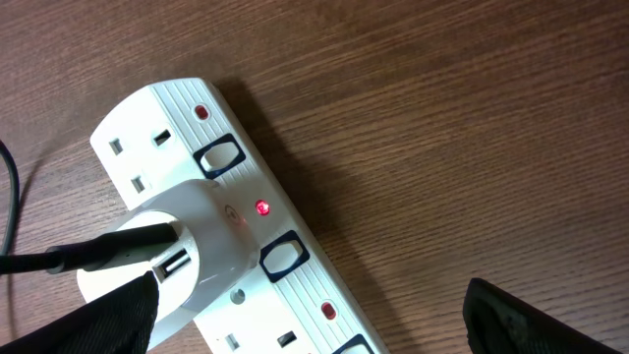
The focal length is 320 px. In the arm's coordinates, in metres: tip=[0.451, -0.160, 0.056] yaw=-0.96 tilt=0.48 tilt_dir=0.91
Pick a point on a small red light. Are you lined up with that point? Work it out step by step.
Small red light: pixel (262, 207)
Spot straight below the gripper: (331, 250)
Error right in the image ≈ -0.030 m
Error up in the image ≈ 0.022 m
Image right, in the arm's axes = (cos(yaw), sin(yaw)) = (cos(-0.96), sin(-0.96)) = (0.574, -0.819)
Image up, in the arm's axes = (-sin(yaw), cos(yaw)) = (0.819, 0.574)
Move = error right * image right + error up * image up = -0.030 * (0.574, -0.819) + 0.022 * (0.819, 0.574) = (0.001, 0.037) m
New position = tip + move = (0.451, -0.160) + (0.001, 0.037) = (0.452, -0.123) m
Distance to move = sqrt(0.001^2 + 0.037^2) = 0.037 m
Lined up (within 0.02 m)? 0.037 >= 0.02, so no
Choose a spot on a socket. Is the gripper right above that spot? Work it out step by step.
Socket: pixel (294, 294)
Spot straight below the gripper: (331, 250)
Error right in the image ≈ -0.014 m
Error up in the image ≈ -0.016 m
Image right, in the arm's axes = (cos(yaw), sin(yaw)) = (cos(-0.96), sin(-0.96)) = (0.574, -0.819)
Image up, in the arm's axes = (-sin(yaw), cos(yaw)) = (0.819, 0.574)
Move = error right * image right + error up * image up = -0.014 * (0.574, -0.819) + (-0.016) * (0.819, 0.574) = (-0.021, 0.002) m
New position = tip + move = (0.451, -0.160) + (-0.021, 0.002) = (0.430, -0.158) m
Distance to move = sqrt((-0.021)^2 + 0.002^2) = 0.021 m
Lined up (within 0.02 m)? 0.021 >= 0.02, so no
